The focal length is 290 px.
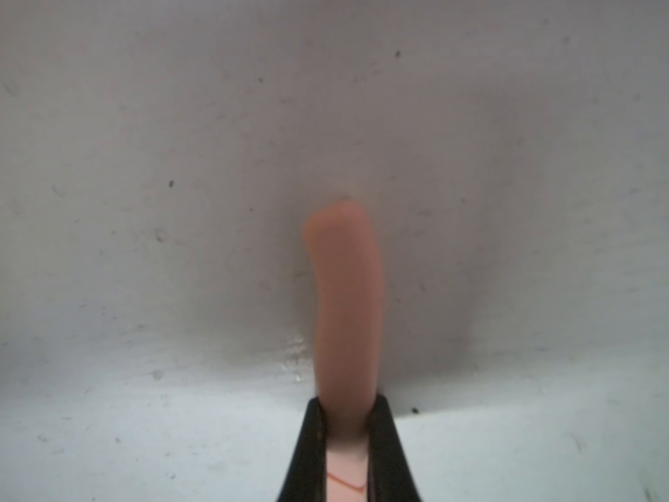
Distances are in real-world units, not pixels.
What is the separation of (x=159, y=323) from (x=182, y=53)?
64 mm

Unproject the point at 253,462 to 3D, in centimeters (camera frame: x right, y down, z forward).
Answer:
(-2.7, 6.5, 10.0)

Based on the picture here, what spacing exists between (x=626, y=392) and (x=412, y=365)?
0.06 meters

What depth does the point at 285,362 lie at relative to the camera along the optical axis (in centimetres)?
8.3

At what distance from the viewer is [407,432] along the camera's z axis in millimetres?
86

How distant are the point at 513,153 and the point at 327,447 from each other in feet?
0.27

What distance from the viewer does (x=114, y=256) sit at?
0.08m

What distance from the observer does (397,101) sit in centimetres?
5.9

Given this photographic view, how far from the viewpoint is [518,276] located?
6.8cm

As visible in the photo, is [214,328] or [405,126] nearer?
[405,126]

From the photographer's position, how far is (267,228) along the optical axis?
71 millimetres

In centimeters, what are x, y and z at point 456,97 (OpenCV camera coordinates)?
(2.4, -2.9, 5.8)

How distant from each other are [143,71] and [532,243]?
92 millimetres

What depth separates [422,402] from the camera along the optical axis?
8.2cm

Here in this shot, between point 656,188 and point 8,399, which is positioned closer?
point 656,188

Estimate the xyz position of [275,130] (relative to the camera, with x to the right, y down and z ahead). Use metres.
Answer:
(-0.013, -0.024, 0.064)

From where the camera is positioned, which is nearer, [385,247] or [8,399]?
[385,247]

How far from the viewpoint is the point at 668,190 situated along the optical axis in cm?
5.9

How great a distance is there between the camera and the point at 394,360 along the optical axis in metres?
0.08

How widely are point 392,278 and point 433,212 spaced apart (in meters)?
0.02

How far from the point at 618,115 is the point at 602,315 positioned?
0.04 m
